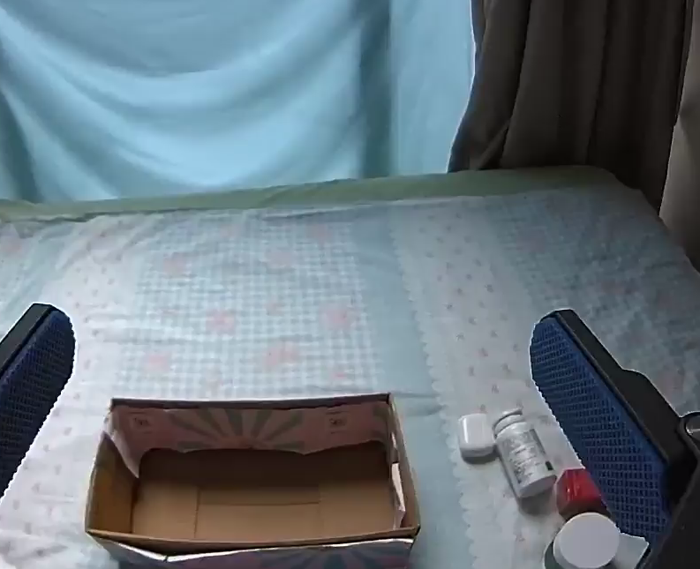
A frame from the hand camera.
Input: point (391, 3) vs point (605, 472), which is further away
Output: Point (391, 3).
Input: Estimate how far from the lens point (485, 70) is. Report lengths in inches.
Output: Roughly 36.9 in.
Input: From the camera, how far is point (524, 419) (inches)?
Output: Roughly 23.8 in.
